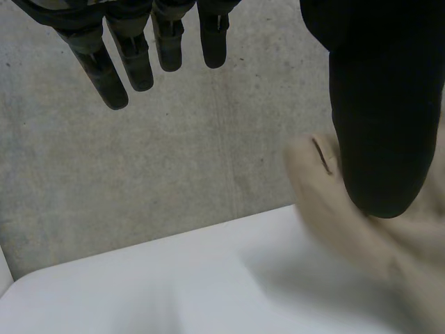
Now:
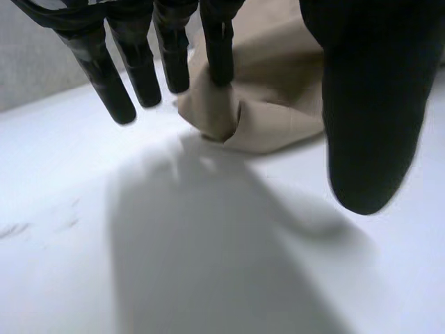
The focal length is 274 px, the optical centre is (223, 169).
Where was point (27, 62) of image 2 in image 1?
[87, 225]
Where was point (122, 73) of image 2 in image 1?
[166, 238]
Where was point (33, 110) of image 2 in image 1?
[81, 275]
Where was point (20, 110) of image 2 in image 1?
[69, 270]
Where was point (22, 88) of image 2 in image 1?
[76, 246]
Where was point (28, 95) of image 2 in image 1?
[79, 252]
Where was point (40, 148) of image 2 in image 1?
out of view
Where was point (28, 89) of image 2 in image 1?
[81, 247]
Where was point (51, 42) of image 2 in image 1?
[113, 210]
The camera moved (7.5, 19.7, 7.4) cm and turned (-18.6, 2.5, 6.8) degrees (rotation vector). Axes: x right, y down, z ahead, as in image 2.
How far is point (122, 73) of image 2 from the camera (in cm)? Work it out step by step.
Same point in image 1: (166, 238)
Lens distortion: small
Corrected for the turn = (166, 238) rotated by (18.6, -2.5, -6.8) degrees = (159, 155)
Shift in y = 155 - 73 = 82 px
Pixels from centre = 155 - 169 = -14 px
Depth = (focal length · move down - pixels from centre · move ahead) / shift = (274 · 19.7 - (-14) · 7.4) / 82 = (5397.8 - (-103.6)) / 82 = 5501.4 / 82 = 67.1 cm
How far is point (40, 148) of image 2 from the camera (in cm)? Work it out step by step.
Same point in image 1: out of view, so can't triangulate
Depth by eye ≈ 44.1 cm
